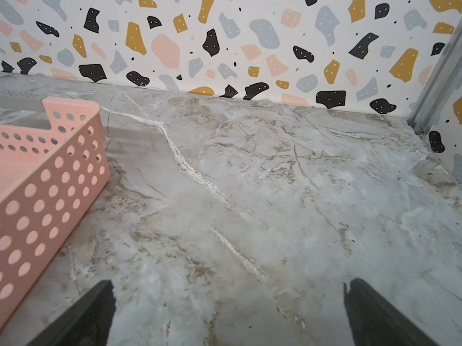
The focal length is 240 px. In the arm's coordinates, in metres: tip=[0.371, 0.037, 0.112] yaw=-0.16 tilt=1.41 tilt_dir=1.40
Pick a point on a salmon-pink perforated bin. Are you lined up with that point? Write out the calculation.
Salmon-pink perforated bin: pixel (8, 195)
Where the gripper would land if lowered straight down: below the picture
Offset right in the picture: about -0.137 m
Offset up in the picture: about 0.062 m
Picture right, in the arm's axes = (cos(yaw), sin(yaw)) = (cos(-0.16), sin(-0.16)) = (0.987, -0.159)
Picture up, in the arm's axes = (-sin(yaw), cos(yaw)) = (0.159, 0.987)
Move = offset right * picture right + offset up * picture up = -0.137 * (0.987, -0.159) + 0.062 * (0.159, 0.987) = (-0.125, 0.083) m
Goal = tip + move = (0.371, 0.037) + (-0.125, 0.083) = (0.246, 0.120) m
Length of the move = sqrt((-0.125)^2 + 0.083^2) = 0.150 m
Lined up (within 0.02 m)? 0.150 >= 0.02, so no
